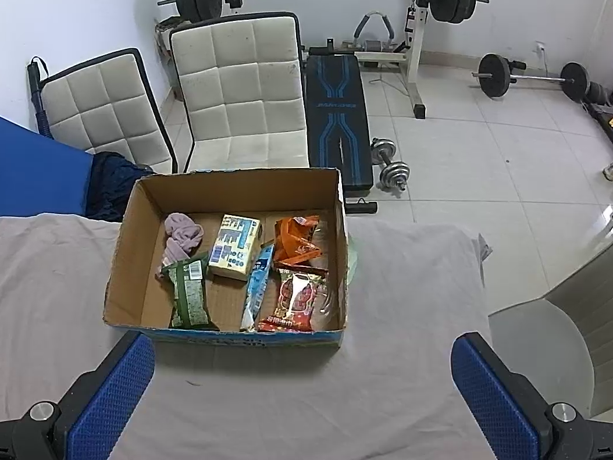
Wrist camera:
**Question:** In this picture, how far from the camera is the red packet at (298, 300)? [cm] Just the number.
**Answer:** 49.7

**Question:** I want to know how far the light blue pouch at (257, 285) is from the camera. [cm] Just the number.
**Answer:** 52.2

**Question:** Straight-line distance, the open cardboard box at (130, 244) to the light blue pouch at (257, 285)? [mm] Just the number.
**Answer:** 207

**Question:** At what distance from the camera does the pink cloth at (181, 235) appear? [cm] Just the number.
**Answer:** 54.5

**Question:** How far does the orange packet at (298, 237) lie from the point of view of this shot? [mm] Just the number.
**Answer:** 544

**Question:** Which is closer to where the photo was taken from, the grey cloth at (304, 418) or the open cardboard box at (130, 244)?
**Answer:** grey cloth

